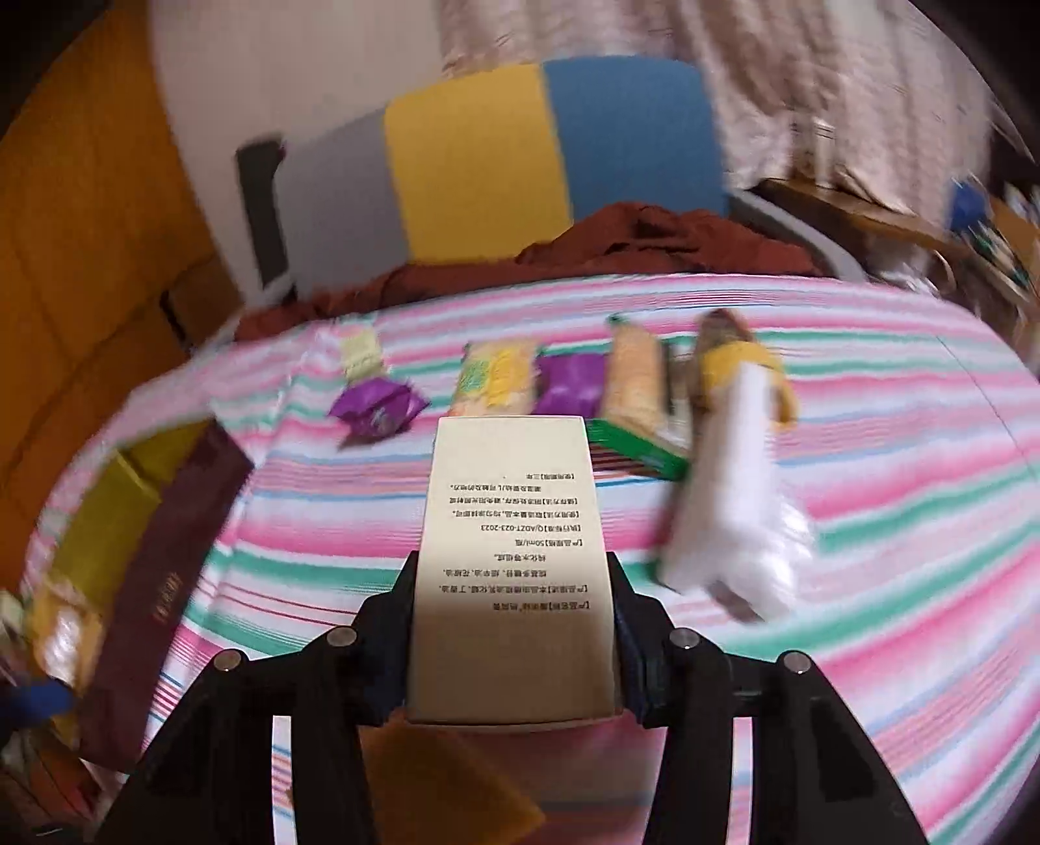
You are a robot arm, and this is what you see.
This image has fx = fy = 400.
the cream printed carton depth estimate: 10.2 cm
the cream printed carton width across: 4.9 cm
